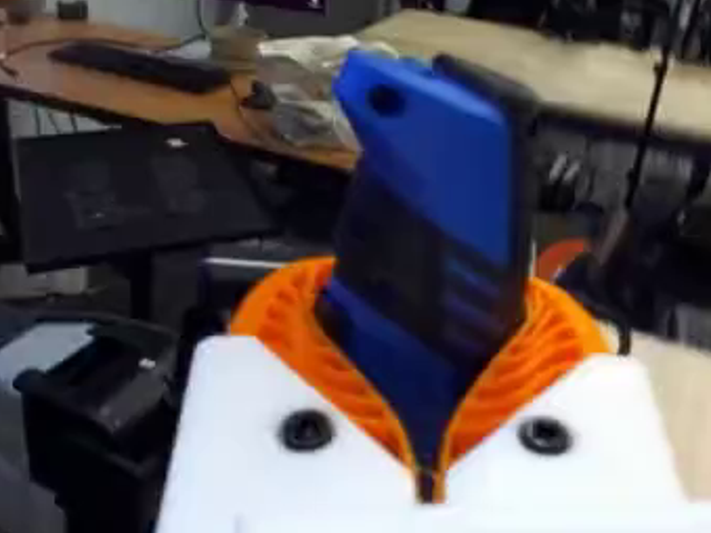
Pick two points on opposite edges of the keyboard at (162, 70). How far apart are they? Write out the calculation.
Actual span ≈ 39.7 cm
Edges: (51, 51), (227, 82)
Span in the image = sqrt((227 - 51)^2 + (82 - 51)^2) = 179 px
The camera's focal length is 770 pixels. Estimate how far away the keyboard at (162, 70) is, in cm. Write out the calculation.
Depth = focal length * actual span / span in the image = 770 * 39.7 / 179 = 170.8 cm
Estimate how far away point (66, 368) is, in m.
0.378
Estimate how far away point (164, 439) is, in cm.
36.1
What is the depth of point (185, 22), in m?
2.621
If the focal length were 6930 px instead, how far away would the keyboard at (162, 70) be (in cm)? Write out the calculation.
Depth = focal length * actual span / span in the image = 6930 * 39.7 / 179 = 1537.0 cm
